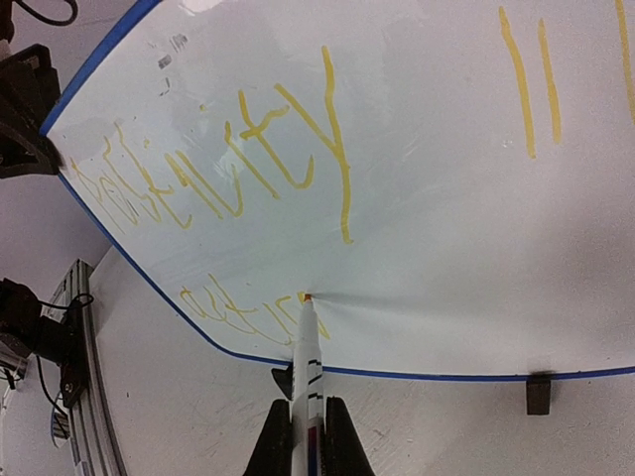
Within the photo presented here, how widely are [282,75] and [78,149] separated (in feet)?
0.393

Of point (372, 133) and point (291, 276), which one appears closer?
point (372, 133)

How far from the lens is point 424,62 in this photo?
69 millimetres

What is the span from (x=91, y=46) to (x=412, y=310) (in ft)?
1.939

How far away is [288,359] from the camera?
219 mm

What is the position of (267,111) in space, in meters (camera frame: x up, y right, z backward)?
(0.037, -0.012, -0.094)

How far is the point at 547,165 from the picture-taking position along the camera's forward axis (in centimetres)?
7.2

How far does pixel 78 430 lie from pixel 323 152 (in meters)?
0.473

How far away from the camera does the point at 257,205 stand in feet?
0.406

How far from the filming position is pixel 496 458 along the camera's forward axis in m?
0.142

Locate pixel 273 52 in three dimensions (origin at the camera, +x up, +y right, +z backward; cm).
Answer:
(4.8, -0.9, -7.9)

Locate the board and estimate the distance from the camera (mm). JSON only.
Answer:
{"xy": [446, 198], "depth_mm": 93}

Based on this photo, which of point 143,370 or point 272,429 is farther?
point 143,370

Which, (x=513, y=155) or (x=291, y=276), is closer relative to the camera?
(x=513, y=155)

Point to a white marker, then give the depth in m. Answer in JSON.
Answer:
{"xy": [310, 361], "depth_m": 0.111}

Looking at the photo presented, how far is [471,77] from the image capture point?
0.218ft

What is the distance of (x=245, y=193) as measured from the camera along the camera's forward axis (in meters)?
0.122

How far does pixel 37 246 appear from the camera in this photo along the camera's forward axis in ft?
1.639

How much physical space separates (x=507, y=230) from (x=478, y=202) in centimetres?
1.4
